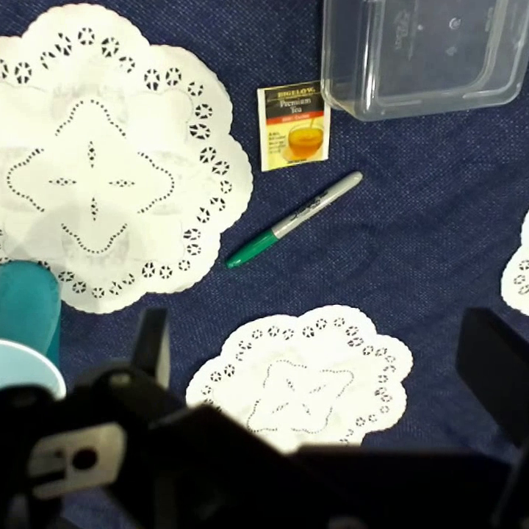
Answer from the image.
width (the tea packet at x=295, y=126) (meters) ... 0.06
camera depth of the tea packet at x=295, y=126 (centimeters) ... 41
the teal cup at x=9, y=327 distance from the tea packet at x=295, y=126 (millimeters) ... 254
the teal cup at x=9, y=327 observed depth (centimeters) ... 37
